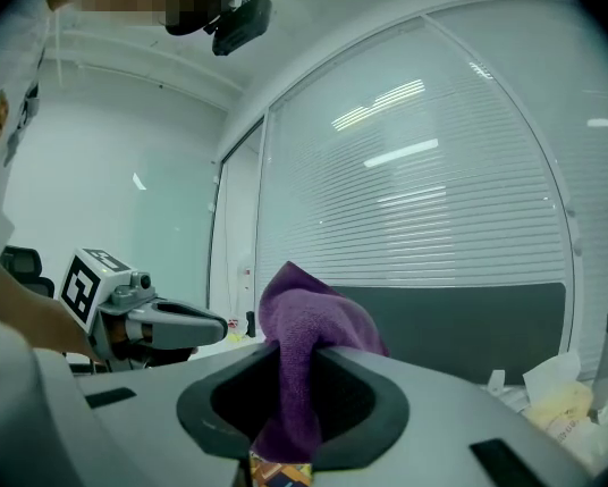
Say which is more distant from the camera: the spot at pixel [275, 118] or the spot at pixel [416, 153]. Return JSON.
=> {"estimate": "spot at pixel [275, 118]"}
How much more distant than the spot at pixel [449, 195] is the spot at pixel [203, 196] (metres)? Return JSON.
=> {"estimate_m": 1.33}
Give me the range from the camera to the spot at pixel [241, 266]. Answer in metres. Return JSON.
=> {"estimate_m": 1.87}
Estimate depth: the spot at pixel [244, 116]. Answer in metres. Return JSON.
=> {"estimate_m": 1.56}
